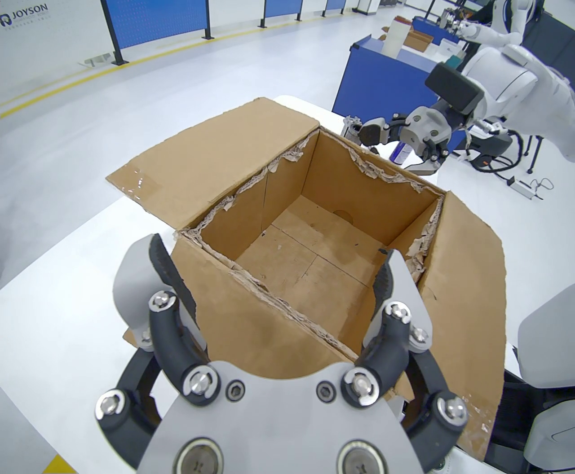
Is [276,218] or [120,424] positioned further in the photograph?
[276,218]

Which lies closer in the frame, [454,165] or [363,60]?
[363,60]

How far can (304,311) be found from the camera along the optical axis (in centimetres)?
34.1

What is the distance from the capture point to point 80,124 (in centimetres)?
155.7

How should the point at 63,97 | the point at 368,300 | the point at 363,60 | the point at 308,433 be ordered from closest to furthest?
the point at 308,433 < the point at 368,300 < the point at 363,60 < the point at 63,97

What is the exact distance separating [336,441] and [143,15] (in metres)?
3.586

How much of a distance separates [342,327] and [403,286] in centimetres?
26.7

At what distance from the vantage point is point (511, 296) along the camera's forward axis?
1.283 meters

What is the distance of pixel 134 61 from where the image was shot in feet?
7.492

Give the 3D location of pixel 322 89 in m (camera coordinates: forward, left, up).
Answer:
(2.511, -0.522, 1.827)

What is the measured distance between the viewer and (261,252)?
38.9 cm

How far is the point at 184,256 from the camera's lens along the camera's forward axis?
7.97 inches

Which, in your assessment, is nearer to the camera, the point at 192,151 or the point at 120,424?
the point at 120,424

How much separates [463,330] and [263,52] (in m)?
3.943

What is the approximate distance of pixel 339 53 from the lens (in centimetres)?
337.1

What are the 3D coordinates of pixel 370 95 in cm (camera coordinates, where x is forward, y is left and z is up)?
(98.4, -43.3, 69.1)

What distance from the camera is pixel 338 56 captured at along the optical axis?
3.296 metres

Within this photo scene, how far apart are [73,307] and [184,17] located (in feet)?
12.305

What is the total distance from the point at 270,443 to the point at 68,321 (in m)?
0.387

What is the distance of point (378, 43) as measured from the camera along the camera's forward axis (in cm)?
97.5

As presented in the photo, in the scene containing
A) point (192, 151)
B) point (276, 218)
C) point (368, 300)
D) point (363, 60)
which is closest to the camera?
point (192, 151)

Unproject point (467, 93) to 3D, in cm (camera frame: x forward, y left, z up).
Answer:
(23.6, -22.5, 17.8)

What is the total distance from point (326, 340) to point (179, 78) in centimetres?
291.1
